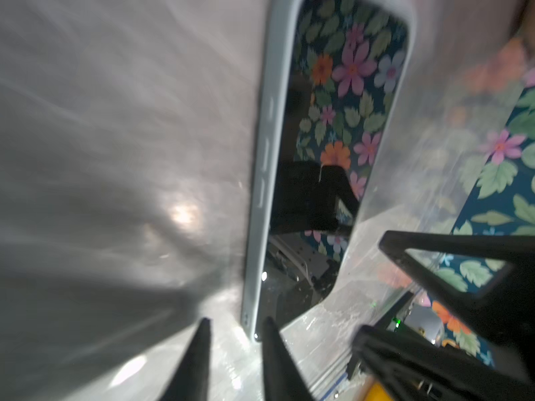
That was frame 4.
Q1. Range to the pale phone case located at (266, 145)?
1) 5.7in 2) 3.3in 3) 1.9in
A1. 2)

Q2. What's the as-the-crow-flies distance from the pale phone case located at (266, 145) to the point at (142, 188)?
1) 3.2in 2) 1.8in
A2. 2)

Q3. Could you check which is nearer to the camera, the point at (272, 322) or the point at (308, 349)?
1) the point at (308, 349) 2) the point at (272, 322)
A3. 2)

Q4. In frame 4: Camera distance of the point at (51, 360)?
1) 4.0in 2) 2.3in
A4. 2)

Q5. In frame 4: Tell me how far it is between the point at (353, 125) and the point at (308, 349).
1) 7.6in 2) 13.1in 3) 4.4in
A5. 1)

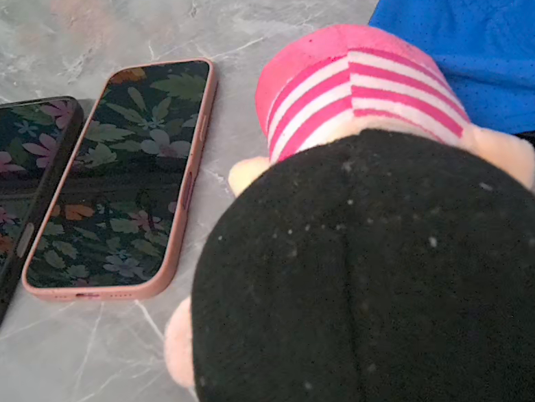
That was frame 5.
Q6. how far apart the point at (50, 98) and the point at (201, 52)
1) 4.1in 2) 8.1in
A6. 1)

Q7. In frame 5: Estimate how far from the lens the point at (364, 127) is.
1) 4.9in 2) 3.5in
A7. 1)

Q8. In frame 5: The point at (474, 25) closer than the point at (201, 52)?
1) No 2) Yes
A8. 2)

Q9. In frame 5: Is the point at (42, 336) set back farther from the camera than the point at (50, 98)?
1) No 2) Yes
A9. 1)

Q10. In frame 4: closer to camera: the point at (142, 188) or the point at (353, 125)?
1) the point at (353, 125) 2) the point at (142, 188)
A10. 2)

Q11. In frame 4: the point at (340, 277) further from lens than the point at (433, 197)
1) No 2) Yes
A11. 1)

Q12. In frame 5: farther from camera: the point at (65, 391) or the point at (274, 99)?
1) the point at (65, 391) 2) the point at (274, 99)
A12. 1)

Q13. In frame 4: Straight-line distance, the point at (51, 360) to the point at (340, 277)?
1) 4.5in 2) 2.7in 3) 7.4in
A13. 3)

